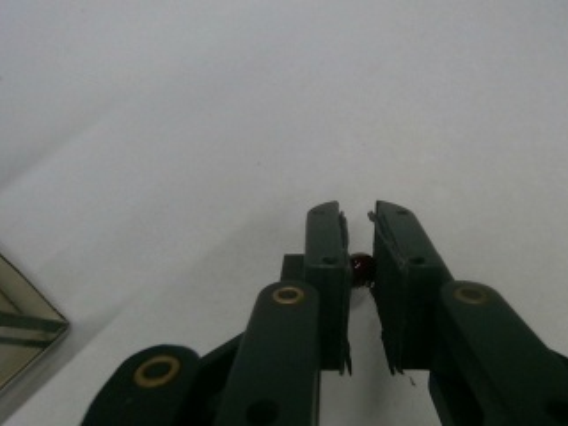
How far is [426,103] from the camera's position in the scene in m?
0.14

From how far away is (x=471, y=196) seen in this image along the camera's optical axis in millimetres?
128

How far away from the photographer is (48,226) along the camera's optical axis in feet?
0.42

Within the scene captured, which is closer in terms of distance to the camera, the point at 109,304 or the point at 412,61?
the point at 109,304

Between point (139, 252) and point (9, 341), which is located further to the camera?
point (139, 252)

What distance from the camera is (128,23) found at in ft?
0.53

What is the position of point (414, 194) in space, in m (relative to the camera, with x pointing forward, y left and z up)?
(0.129, -0.045, 0.006)

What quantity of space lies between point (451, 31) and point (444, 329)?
143 mm

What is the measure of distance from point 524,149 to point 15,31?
203mm

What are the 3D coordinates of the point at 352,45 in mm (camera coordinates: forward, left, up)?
(156, -28, 69)

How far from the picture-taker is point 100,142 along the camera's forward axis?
0.14 metres

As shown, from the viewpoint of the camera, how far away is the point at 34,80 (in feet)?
0.50

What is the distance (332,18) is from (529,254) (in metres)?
0.12

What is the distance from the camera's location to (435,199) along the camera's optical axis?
128 millimetres

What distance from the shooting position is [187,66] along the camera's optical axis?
15.3 centimetres

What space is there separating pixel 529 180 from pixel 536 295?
0.04m

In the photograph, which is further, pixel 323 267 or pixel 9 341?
pixel 9 341

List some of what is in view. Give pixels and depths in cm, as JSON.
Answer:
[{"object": "small dark red bead", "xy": [362, 265], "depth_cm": 9.4}]
